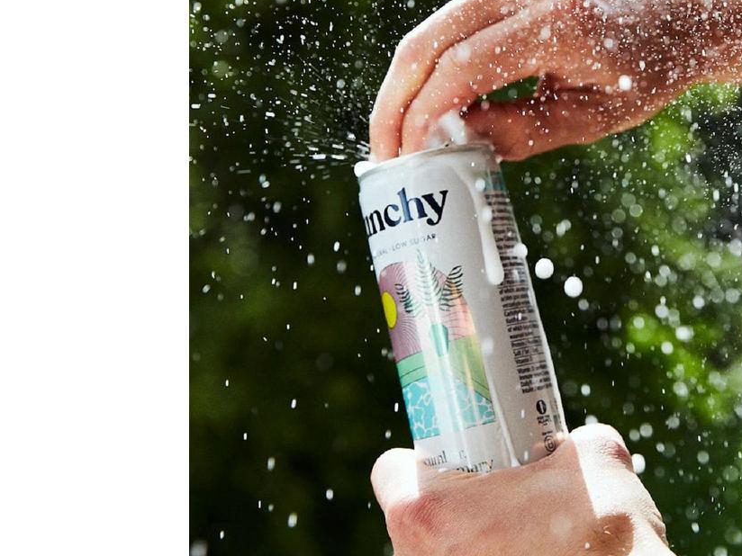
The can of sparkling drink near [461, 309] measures 5.6cm across.
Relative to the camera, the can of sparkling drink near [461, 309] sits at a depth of 63.6cm.
